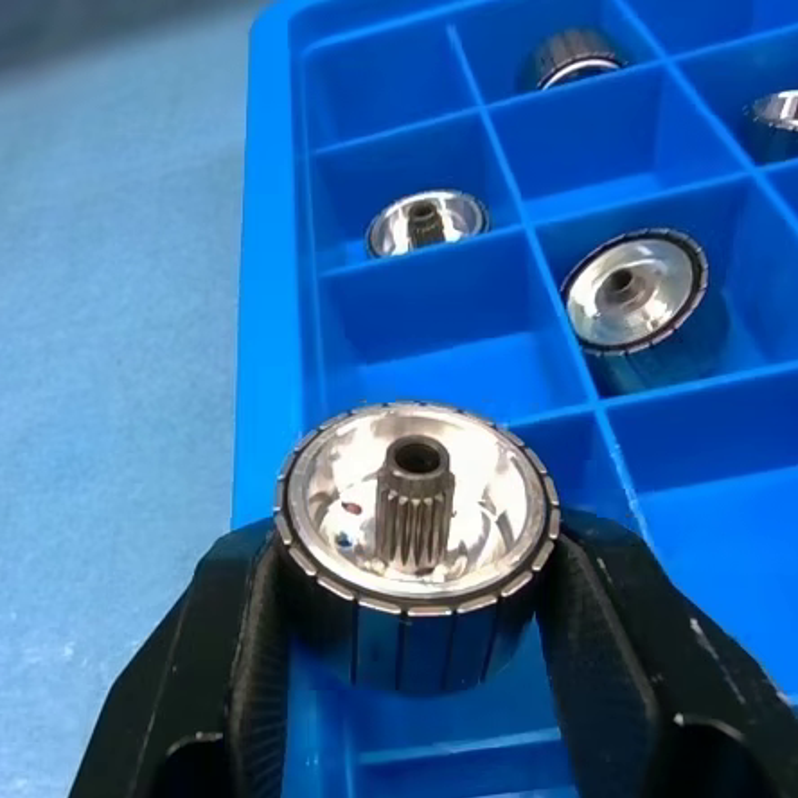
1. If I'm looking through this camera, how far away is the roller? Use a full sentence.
The estimated depth of the roller from the camera is 3.5 inches.
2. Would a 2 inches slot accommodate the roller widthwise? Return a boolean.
True
